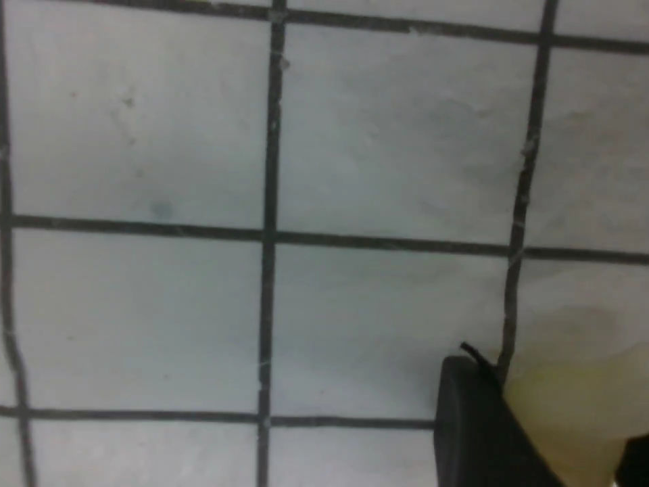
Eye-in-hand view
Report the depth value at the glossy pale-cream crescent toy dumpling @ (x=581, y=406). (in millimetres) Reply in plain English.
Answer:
It's about 117 millimeters away.
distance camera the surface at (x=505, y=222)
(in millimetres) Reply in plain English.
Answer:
Roughly 120 millimeters.
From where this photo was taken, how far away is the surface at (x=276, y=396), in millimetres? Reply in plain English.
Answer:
Estimated at 124 millimeters.
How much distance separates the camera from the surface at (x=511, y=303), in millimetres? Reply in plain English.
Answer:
It's 124 millimeters away.
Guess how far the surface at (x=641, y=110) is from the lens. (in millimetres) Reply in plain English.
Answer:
Its depth is about 119 millimeters.
